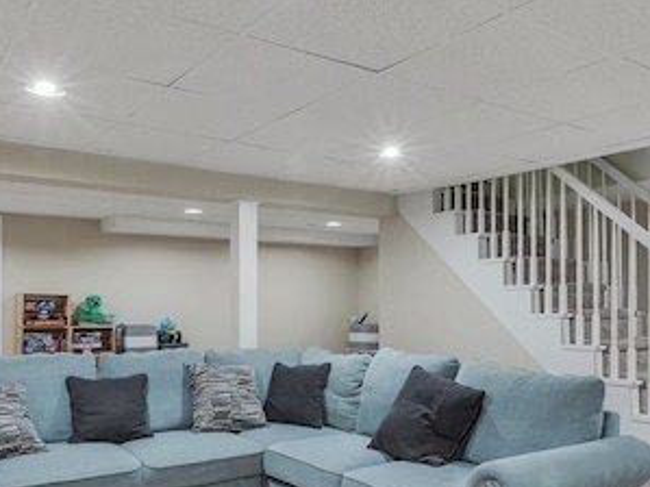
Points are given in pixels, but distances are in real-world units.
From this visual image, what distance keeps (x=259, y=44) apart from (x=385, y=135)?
1.40m

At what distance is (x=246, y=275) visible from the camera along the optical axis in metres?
4.93

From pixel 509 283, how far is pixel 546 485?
2551mm

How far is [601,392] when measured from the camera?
2853 millimetres

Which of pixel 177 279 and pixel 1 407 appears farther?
pixel 177 279

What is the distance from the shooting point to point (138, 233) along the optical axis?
692cm

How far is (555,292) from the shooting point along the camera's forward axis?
15.5ft

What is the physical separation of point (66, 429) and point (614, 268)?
347 cm

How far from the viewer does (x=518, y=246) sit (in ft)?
16.4

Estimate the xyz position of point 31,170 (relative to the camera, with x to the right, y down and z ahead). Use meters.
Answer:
(-1.77, -0.43, 3.97)

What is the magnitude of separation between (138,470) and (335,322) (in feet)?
18.9

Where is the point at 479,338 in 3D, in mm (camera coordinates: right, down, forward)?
(1165, 727, 4965)

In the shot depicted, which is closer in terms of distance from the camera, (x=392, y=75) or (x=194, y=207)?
(x=392, y=75)

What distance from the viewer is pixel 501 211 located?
559 centimetres

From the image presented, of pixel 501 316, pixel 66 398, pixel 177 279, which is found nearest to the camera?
pixel 66 398

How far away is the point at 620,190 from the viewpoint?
512 cm

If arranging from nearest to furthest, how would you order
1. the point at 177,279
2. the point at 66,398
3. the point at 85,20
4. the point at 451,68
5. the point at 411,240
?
the point at 85,20 < the point at 451,68 < the point at 66,398 < the point at 411,240 < the point at 177,279

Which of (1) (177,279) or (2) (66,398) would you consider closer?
(2) (66,398)

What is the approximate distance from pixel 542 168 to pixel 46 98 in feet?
10.5

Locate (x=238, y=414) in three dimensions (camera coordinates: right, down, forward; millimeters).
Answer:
(-524, 1029, 3847)

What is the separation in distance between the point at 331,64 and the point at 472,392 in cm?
165

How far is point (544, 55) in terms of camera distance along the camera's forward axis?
8.63ft

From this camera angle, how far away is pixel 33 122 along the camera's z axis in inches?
137
